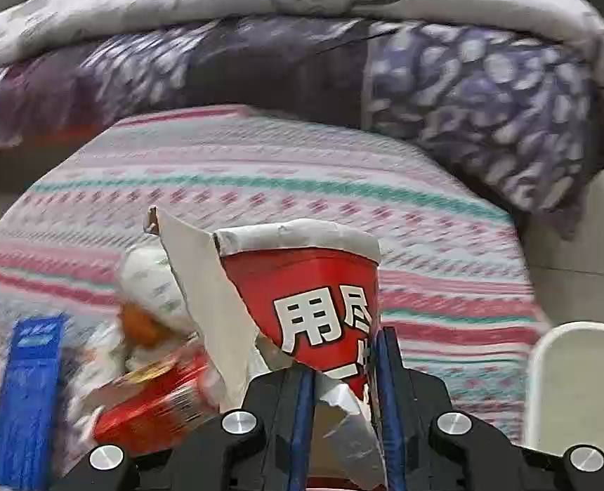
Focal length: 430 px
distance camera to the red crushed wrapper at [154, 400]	21 cm.
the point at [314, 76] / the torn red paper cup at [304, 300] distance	45 cm.
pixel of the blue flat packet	[26, 400]
